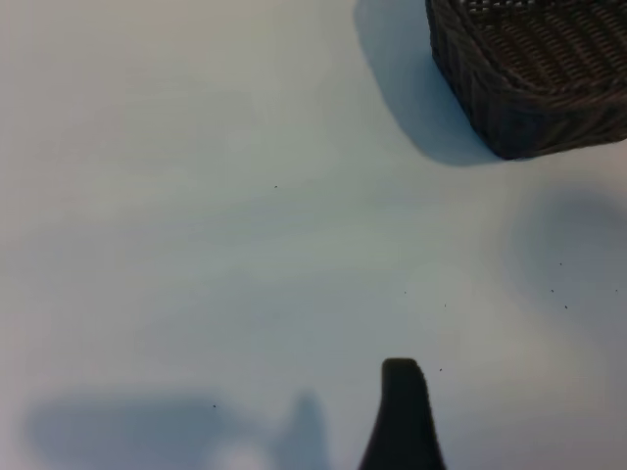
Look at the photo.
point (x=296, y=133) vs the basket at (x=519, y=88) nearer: The basket at (x=519, y=88).
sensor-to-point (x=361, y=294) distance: 35.8 centimeters.
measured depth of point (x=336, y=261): 37.3 centimeters.
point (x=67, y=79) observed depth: 46.9 centimeters.
